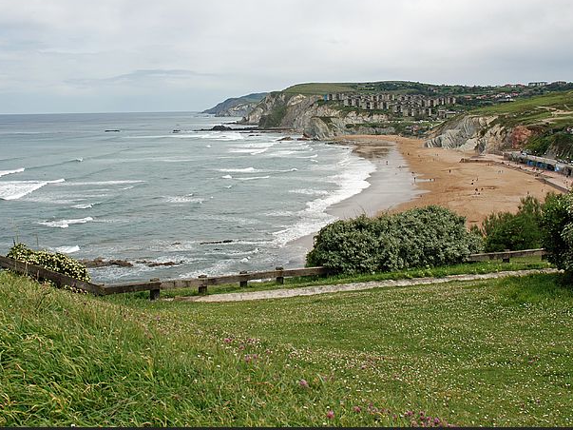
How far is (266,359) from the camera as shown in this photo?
7157 mm

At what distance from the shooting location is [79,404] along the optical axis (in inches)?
199

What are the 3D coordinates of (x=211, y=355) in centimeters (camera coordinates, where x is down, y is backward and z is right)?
(180, -671, -97)

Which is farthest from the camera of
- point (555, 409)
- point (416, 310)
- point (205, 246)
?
point (205, 246)

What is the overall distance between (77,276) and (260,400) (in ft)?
40.0

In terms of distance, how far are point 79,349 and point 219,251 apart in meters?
28.8

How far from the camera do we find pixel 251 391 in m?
5.78

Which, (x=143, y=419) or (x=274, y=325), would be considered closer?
(x=143, y=419)

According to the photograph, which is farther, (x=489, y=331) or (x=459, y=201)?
(x=459, y=201)

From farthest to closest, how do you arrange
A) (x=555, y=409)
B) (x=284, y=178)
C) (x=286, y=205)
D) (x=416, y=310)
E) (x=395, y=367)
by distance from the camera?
(x=284, y=178) > (x=286, y=205) > (x=416, y=310) > (x=395, y=367) > (x=555, y=409)

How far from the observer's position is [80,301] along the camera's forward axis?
28.0 ft

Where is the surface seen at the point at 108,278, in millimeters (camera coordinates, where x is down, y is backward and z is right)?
(3524, -28749, -9967)

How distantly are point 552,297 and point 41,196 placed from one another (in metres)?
53.6

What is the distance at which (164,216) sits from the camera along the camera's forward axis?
151ft

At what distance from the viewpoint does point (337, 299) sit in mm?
15856

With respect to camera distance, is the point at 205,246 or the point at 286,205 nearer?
the point at 205,246

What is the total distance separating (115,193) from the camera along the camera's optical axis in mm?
56531

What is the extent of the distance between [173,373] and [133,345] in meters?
0.78

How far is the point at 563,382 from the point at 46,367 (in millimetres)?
6967

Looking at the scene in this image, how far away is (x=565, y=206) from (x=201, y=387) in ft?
38.9

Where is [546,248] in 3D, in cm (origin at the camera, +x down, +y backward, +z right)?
(93, -1458, 725)

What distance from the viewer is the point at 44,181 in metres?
66.6

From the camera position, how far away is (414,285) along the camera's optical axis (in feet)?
57.8
